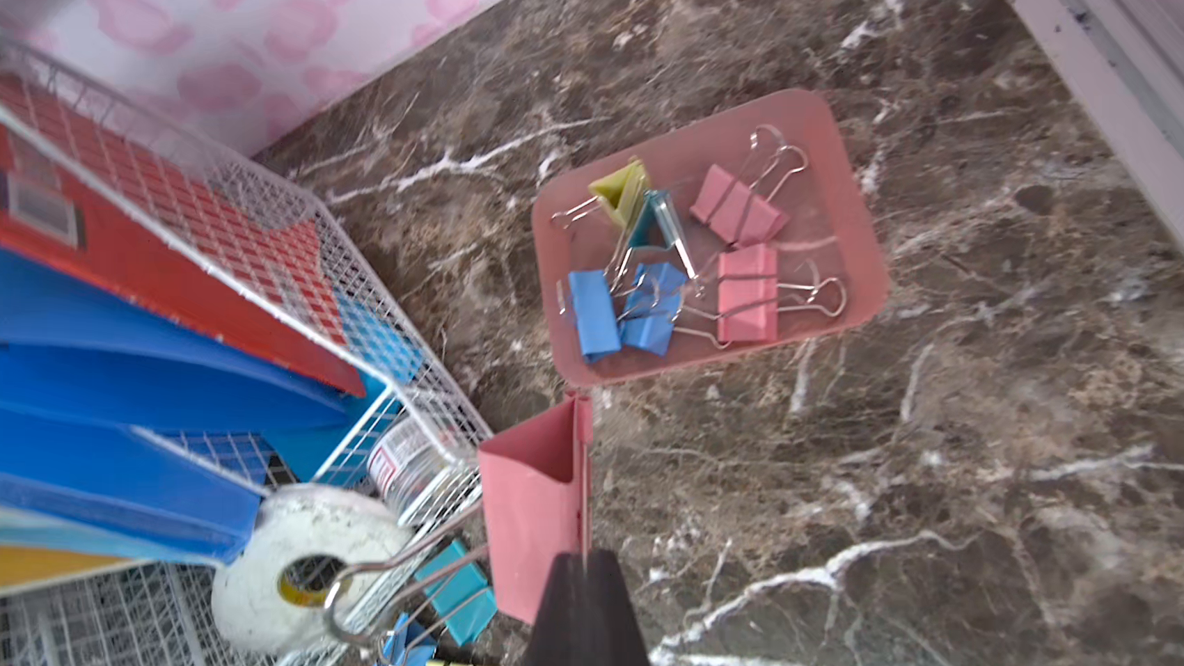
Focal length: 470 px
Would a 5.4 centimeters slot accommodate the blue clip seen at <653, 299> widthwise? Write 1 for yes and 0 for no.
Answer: 1
